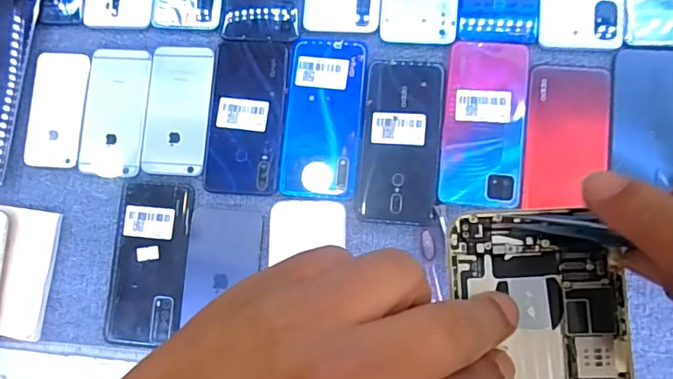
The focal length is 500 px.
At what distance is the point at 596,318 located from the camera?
0.674 ft

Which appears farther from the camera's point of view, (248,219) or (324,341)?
(248,219)

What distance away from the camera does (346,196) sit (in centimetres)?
49.3

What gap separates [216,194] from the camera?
497 millimetres

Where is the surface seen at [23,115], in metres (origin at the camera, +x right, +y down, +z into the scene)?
(-0.330, -0.078, 0.510)

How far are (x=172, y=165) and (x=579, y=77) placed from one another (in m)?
0.40

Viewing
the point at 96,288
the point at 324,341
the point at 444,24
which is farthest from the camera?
the point at 444,24

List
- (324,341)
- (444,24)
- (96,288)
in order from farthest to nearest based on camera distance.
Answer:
1. (444,24)
2. (96,288)
3. (324,341)

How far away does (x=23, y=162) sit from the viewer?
498 millimetres

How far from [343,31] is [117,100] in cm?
24.2

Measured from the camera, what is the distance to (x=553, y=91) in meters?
0.51

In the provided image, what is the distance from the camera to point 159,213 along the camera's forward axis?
19.16 inches

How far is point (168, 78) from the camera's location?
519 millimetres

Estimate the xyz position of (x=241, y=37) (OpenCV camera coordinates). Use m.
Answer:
(-0.100, -0.156, 0.530)

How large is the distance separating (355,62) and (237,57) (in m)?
0.12

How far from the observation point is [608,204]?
0.623ft

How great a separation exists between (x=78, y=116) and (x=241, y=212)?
0.661 feet

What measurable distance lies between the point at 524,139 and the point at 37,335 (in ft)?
1.67

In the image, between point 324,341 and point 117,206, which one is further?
point 117,206

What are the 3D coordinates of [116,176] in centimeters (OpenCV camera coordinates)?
(-22.6, -1.3, 49.8)

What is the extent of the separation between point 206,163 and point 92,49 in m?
0.18

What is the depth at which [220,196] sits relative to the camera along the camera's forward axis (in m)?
0.50
